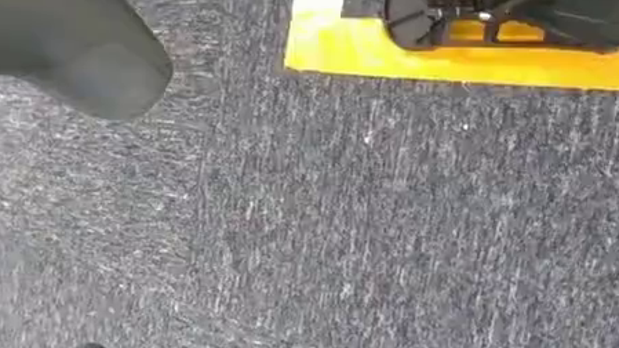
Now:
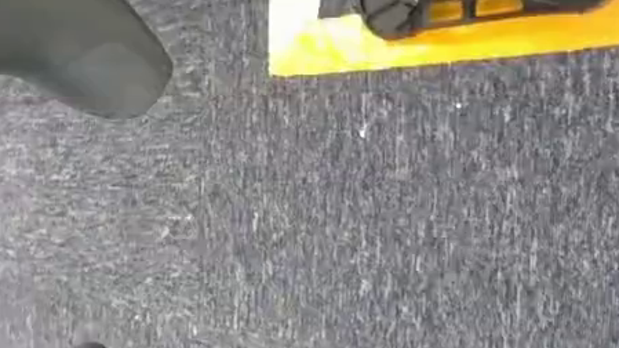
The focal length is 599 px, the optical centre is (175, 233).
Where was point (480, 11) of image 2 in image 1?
[502, 36]
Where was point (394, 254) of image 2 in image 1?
[380, 263]
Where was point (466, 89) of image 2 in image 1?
[476, 111]
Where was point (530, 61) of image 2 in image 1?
[542, 93]
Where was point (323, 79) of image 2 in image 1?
[337, 79]
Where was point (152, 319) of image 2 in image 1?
[136, 290]
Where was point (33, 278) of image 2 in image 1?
[24, 232]
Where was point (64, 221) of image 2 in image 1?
[61, 181]
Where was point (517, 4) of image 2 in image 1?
[539, 35]
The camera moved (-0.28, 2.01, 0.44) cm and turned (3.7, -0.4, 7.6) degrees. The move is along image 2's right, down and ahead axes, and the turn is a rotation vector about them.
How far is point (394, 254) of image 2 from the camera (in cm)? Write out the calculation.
Same point in image 1: (380, 263)
Lens distortion: small
With the camera's turn undone = (380, 263) rotated by (-3.7, 0.4, -7.6) degrees = (390, 274)
Parallax in y = 274 − 254 = 20 px
Pixels from centre = 274 − 233 = 41 px
Depth = (focal length × move down − pixels from centre × move ahead) ÷ parallax = (599 × 2.01 − 41 × 0.44) ÷ 20 = (1203.99 − 18.04) ÷ 20 = 1185.95 ÷ 20 = 59.3 cm
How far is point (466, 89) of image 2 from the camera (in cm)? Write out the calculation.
Same point in image 1: (476, 111)
Lens distortion: small
With the camera's turn undone = (476, 111) rotated by (-3.7, 0.4, -7.6) degrees = (461, 112)
Parallax in y = 112 − 89 = 23 px
Pixels from centre = 112 − 233 = -121 px
Depth = (focal length × move down − pixels from centre × move ahead) ÷ parallax = (599 × 2.01 − (-121) × 0.44) ÷ 23 = (1203.99 − (-53.24)) ÷ 23 = 1257.23 ÷ 23 = 54.7 cm
